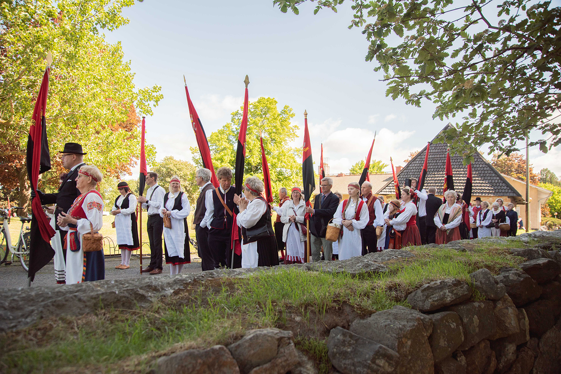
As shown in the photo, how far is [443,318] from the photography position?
2.68 metres

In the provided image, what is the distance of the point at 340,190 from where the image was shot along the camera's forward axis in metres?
51.5

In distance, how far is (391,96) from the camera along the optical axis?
462 centimetres

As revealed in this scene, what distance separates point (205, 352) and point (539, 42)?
460 centimetres

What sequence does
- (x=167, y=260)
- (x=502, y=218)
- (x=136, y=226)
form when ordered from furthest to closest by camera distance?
1. (x=502, y=218)
2. (x=136, y=226)
3. (x=167, y=260)

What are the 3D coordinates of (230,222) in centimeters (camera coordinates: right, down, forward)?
(-84, 61, 578)

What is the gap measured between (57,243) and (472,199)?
64.9 ft

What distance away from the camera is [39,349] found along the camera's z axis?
1.60 metres

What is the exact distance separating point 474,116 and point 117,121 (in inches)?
514

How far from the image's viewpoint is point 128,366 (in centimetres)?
157

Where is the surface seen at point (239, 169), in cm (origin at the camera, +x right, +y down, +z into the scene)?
(-63, -28, 521)

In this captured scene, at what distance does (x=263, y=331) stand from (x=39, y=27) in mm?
12430

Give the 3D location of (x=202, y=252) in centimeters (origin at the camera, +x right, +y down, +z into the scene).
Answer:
(-139, 116, 607)

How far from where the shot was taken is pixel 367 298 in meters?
2.79

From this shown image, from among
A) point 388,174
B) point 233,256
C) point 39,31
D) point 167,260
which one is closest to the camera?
point 233,256

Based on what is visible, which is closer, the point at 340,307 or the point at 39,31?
the point at 340,307

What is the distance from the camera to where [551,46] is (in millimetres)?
4109

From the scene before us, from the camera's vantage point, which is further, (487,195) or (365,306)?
(487,195)

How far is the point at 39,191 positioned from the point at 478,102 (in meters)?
5.86

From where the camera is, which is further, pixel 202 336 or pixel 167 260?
pixel 167 260

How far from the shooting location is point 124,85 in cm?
1335

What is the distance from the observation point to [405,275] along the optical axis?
3311 mm

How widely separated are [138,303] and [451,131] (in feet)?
17.4
